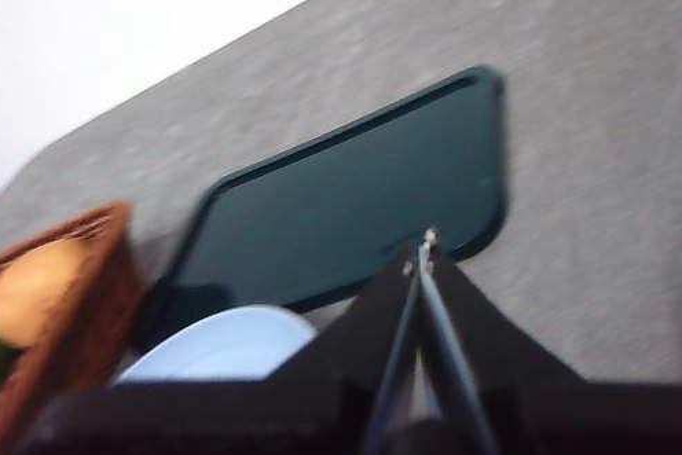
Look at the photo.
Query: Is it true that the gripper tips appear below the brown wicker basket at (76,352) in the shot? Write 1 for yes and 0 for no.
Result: 0
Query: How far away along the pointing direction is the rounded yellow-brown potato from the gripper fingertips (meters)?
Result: 0.24 metres
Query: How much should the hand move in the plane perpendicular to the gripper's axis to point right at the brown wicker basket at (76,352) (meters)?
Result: left 0.20 metres; down 0.18 metres
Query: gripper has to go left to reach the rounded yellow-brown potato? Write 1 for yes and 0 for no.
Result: 1
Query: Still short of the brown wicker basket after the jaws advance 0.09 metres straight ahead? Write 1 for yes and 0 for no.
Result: 1
